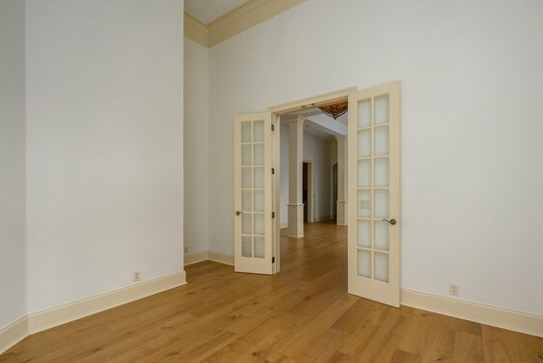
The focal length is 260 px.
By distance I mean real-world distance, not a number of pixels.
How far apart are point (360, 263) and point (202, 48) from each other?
4567 millimetres

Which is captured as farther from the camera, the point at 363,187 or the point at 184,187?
the point at 184,187

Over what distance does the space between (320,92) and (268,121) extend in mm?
888

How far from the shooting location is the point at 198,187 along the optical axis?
15.5ft

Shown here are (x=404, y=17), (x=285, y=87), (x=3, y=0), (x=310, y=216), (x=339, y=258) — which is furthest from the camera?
(x=310, y=216)

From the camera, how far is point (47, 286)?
2.46 m

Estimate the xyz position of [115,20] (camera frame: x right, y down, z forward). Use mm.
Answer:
(-1781, -1841, 3062)

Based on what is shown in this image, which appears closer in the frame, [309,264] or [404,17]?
[404,17]

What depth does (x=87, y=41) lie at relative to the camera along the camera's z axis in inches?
111

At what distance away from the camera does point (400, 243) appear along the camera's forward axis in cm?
283

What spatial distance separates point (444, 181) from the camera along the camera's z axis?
2.63 meters

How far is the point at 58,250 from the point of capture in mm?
2538

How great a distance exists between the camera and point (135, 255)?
3.14m

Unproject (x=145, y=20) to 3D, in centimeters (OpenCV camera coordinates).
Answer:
(-158, -201, 335)

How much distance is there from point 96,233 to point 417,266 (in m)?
3.51

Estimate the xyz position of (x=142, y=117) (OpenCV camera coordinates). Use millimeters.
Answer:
(-1594, -787, 3269)

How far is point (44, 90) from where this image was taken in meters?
2.52

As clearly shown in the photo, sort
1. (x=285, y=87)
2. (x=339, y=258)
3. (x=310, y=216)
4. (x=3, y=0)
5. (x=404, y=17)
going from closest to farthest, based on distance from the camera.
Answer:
1. (x=3, y=0)
2. (x=404, y=17)
3. (x=285, y=87)
4. (x=339, y=258)
5. (x=310, y=216)

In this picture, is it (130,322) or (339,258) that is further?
(339,258)

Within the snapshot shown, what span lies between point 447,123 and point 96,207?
3814 millimetres

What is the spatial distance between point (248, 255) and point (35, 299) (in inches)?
99.1

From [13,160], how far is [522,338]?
463 centimetres

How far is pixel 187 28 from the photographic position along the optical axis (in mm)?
4629
